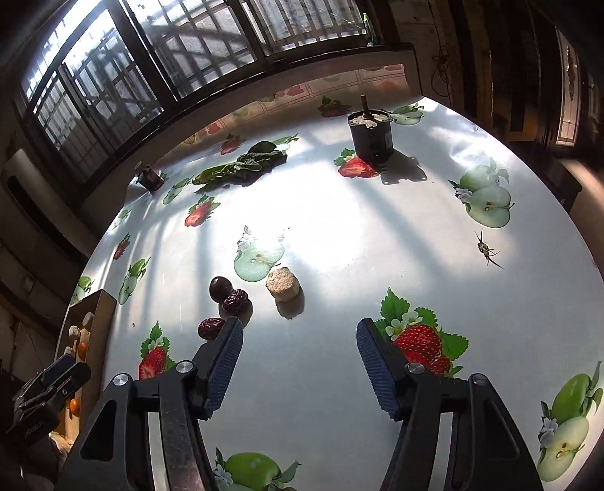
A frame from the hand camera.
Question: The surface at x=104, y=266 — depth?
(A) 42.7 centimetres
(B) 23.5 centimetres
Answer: A

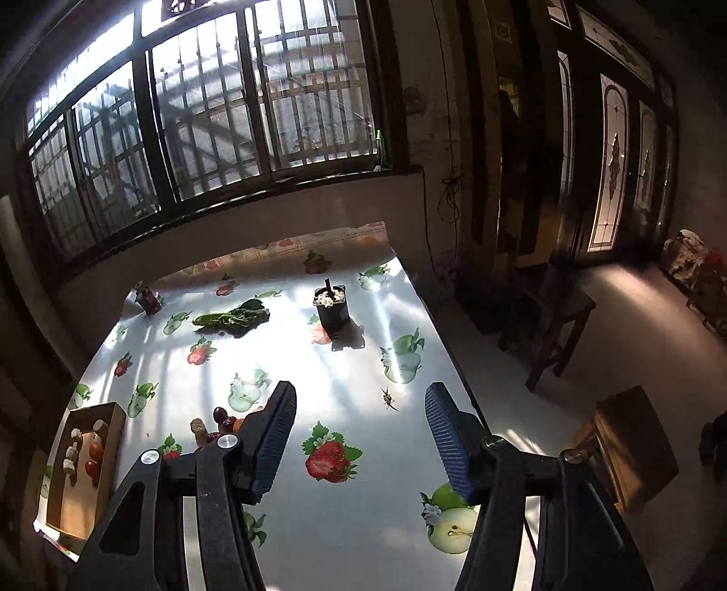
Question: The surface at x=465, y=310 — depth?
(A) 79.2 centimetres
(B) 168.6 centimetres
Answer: B

